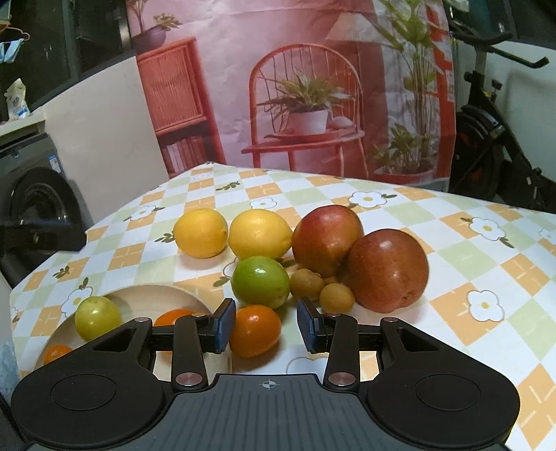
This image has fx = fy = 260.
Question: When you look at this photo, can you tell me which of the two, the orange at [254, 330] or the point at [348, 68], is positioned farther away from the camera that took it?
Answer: The point at [348, 68].

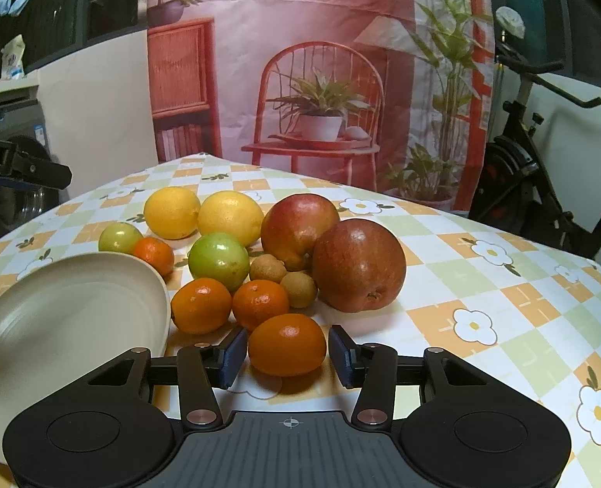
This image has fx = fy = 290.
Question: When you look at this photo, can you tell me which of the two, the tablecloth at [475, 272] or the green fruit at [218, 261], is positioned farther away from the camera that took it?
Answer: The tablecloth.

